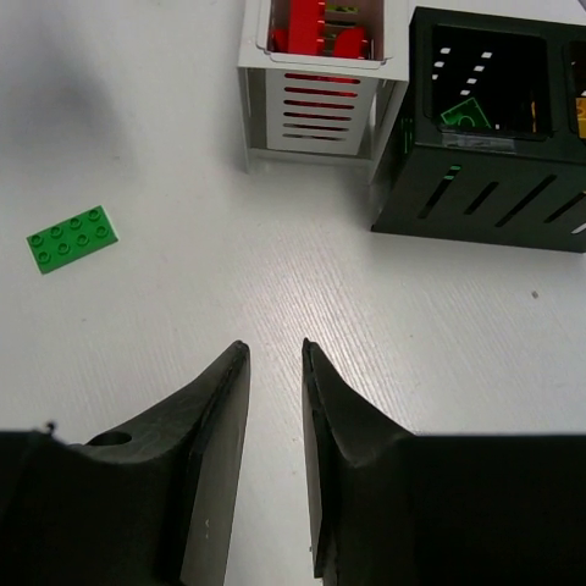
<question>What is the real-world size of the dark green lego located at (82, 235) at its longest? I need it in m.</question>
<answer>Around 0.063 m</answer>
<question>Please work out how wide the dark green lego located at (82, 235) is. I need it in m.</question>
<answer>Around 0.034 m</answer>
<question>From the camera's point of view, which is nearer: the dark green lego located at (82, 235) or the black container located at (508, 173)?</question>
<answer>The black container</answer>
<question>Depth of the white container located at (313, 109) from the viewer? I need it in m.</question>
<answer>Around 0.343 m</answer>
